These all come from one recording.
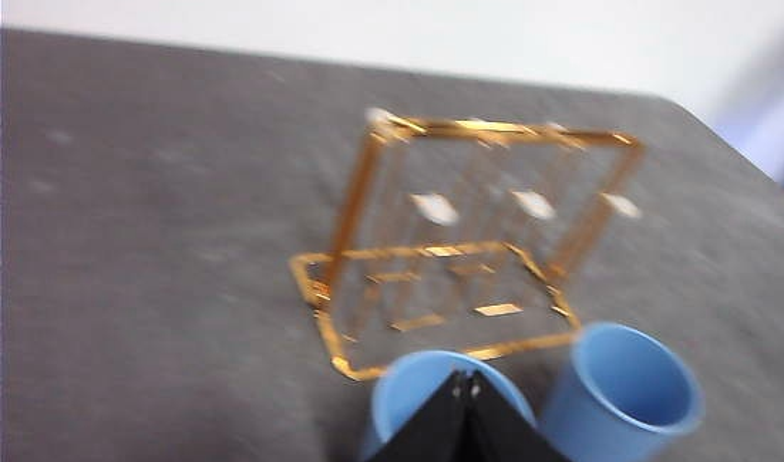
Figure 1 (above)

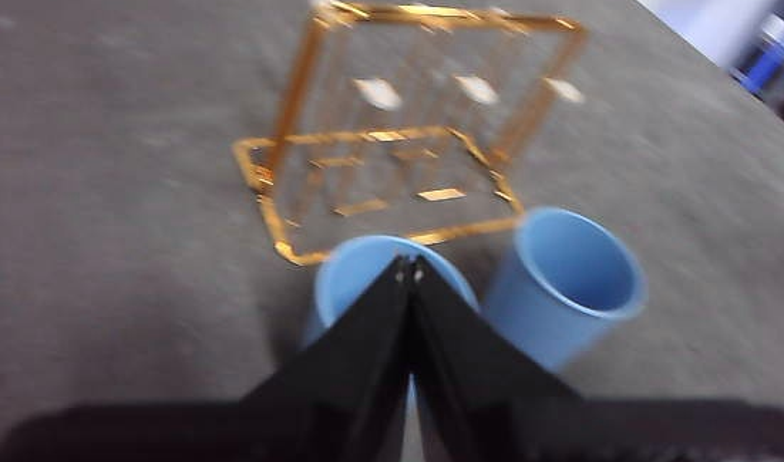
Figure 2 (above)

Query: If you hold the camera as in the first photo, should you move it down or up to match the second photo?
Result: Down
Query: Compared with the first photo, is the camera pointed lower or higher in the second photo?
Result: Lower
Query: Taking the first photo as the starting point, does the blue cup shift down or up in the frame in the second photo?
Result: Up
